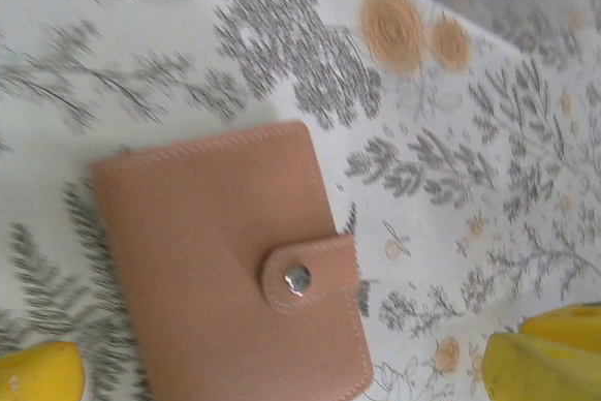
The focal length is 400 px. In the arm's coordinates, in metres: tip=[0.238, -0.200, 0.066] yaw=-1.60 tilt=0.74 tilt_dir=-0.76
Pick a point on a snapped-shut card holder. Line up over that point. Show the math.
Snapped-shut card holder: at (234, 303)
Spot straight below the gripper: (224, 331)
Error right in the picture ≈ 0.004 m
Error up in the picture ≈ 0.008 m
Picture right, in the arm's axes = (cos(yaw), sin(yaw)) = (cos(-1.60), sin(-1.60)) = (-0.029, -1.000)
Picture up, in the arm's axes = (-sin(yaw), cos(yaw)) = (1.000, -0.029)
Move = error right · picture right + error up · picture up = 0.004 · (-0.029, -1.000) + 0.008 · (1.000, -0.029) = (0.008, -0.004) m
Goal = tip + move = (0.238, -0.200) + (0.008, -0.004) = (0.246, -0.204) m
Distance to move = √(0.008² + (-0.004)²) = 0.009 m
Lined up to begin with (within 0.02 m)? 0.009 < 0.02, so yes
